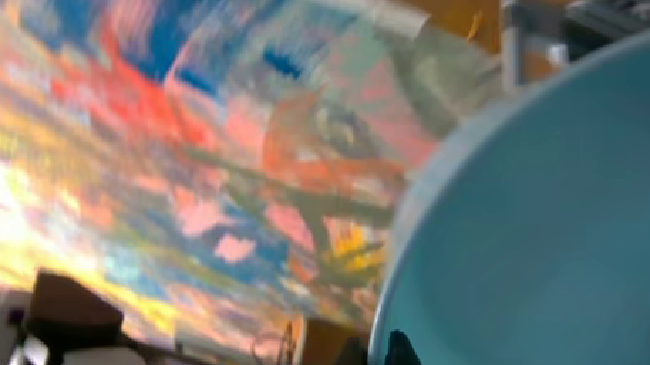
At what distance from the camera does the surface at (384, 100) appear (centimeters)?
Around 72.2 centimeters.
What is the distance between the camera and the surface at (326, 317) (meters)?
Around 1.415 meters.
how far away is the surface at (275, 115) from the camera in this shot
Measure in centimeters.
Around 79.9 centimeters.
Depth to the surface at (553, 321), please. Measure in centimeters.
Around 12.2 centimeters.
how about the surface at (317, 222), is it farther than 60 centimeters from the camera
Yes.
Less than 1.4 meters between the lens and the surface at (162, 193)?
Yes.
